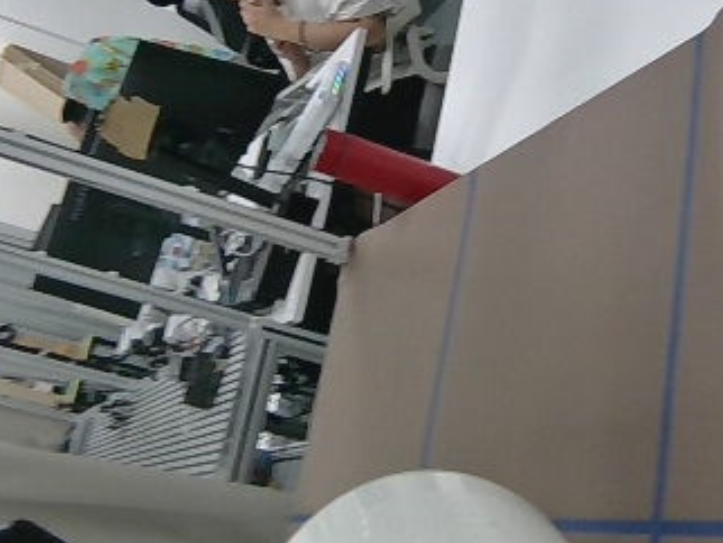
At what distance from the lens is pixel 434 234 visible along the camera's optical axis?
1273mm

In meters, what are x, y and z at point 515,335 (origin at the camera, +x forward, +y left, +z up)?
(1.002, -0.148, -0.061)

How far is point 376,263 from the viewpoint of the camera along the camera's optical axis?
1.432 meters

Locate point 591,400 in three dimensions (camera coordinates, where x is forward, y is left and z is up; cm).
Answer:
(85.2, -18.8, -10.5)

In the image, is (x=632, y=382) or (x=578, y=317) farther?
(x=578, y=317)

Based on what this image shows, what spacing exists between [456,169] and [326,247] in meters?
0.225

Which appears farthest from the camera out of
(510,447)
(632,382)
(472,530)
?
(510,447)

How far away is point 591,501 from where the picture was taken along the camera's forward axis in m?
0.815

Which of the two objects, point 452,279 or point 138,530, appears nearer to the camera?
point 452,279

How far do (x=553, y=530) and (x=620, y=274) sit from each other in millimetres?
694

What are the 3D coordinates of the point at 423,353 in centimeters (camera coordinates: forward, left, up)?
(120.0, -7.1, -9.4)

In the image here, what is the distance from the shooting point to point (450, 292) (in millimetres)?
1178

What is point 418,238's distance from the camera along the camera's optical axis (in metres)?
1.316

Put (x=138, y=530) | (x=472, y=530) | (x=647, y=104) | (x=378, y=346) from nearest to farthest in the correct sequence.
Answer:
1. (x=472, y=530)
2. (x=647, y=104)
3. (x=378, y=346)
4. (x=138, y=530)

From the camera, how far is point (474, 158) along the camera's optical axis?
58.53 inches

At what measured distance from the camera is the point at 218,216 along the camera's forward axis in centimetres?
148.3

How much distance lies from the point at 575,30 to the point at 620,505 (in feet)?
2.355

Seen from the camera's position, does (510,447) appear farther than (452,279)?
No

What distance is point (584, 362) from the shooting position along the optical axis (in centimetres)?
87.4

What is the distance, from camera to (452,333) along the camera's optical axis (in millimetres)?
1143

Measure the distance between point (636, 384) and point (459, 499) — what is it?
2.095 feet

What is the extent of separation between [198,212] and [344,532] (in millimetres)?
1307

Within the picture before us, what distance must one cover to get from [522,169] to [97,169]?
626 mm
